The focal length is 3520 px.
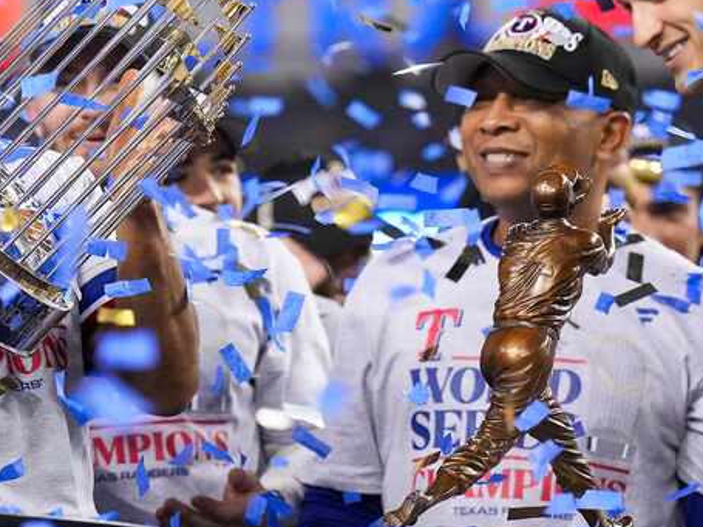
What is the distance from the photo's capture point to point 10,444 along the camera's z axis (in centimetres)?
462

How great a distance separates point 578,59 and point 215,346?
1.09m

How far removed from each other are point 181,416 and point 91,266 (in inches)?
50.4

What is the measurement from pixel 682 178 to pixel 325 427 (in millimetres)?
706

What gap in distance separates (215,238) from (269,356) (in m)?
0.25

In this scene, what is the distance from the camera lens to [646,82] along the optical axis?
49.4 feet

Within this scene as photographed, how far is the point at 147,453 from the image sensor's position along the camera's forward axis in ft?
20.0

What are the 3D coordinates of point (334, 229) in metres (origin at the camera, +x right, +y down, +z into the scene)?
(-0.04, -0.08, 8.34)

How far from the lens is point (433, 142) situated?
1343 cm

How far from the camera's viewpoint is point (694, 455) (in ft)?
17.4

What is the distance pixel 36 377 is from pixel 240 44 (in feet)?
2.46

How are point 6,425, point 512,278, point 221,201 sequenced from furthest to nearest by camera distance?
point 221,201 → point 6,425 → point 512,278

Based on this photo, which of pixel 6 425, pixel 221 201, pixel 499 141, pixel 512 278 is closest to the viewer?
pixel 512 278

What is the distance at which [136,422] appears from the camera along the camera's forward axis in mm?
6037

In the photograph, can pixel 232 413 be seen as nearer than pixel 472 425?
No

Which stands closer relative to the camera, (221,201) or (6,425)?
(6,425)

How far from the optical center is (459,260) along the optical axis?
18.1 feet

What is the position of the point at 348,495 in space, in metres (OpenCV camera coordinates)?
(0.00, 0.36, 5.45)

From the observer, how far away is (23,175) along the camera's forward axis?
403 centimetres

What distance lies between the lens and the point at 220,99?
4.17 metres

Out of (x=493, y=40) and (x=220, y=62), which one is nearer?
(x=220, y=62)

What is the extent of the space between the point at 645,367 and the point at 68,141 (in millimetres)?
955

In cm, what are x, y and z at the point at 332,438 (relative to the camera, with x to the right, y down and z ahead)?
(-3, 27, 550)
